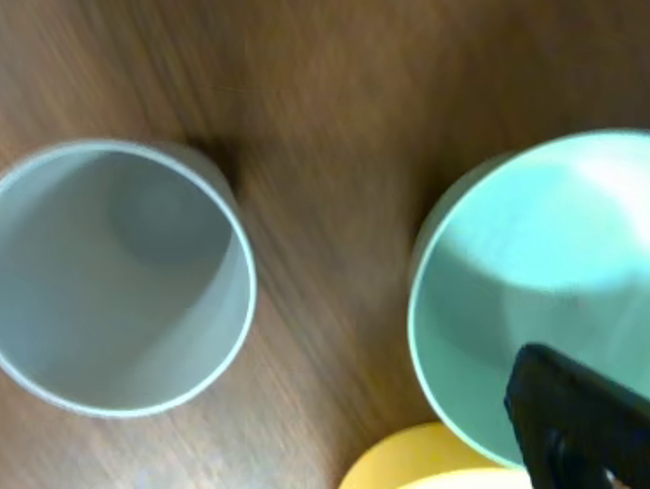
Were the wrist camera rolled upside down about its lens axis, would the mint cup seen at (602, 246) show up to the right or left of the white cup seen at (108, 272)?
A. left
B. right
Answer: A.
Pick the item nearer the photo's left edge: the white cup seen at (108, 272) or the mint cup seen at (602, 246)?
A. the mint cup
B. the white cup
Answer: B.
